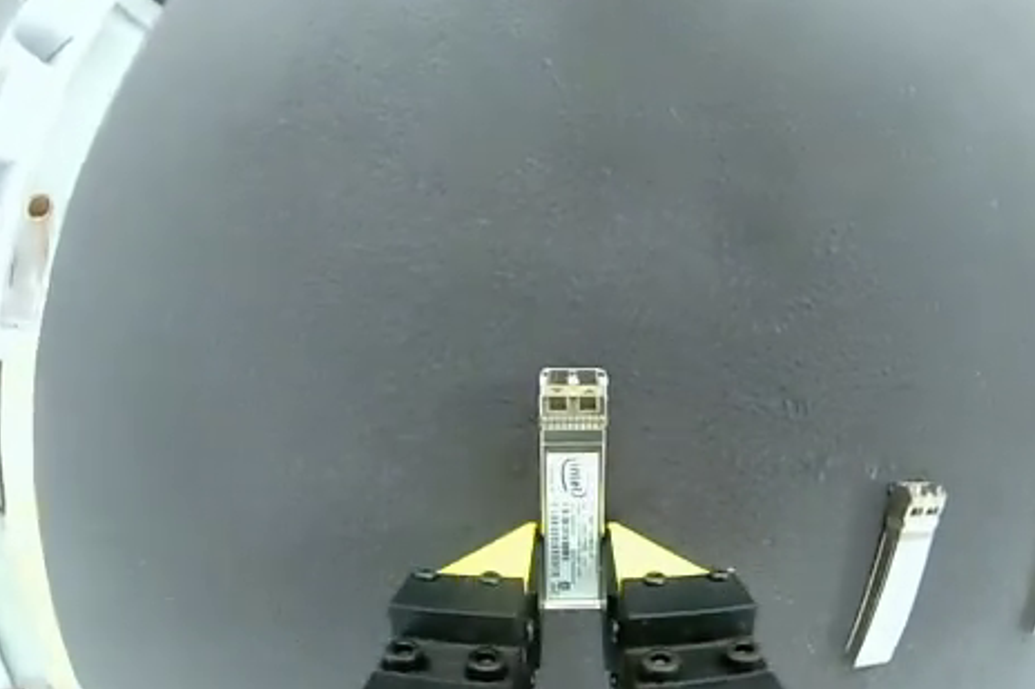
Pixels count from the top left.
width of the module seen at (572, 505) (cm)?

Approx. 1.4cm

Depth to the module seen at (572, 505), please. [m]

Approx. 0.097m

